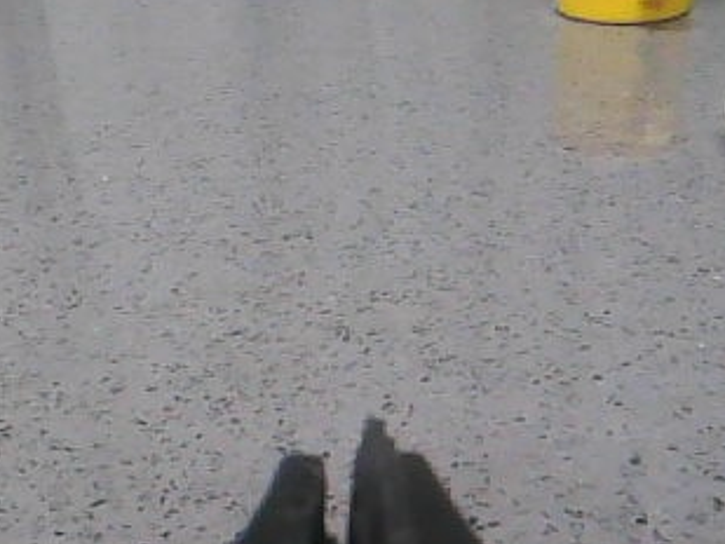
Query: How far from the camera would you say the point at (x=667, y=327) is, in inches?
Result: About 11.7 in
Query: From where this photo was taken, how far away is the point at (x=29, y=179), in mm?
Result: About 408 mm
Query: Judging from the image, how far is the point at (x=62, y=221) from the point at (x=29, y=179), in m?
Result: About 0.044 m
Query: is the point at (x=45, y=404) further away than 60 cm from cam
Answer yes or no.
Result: No
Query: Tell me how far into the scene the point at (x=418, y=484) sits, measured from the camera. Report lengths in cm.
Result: About 10.9 cm
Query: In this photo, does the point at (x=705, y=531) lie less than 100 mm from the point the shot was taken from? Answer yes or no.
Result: No
